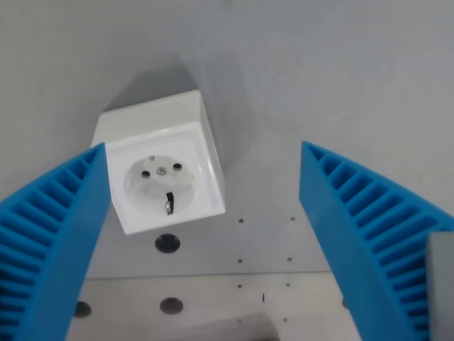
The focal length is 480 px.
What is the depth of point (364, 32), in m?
0.276
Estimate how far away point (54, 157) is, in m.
0.311
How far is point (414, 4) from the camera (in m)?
0.269
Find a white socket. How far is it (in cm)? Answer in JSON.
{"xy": [163, 160], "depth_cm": 27.3}
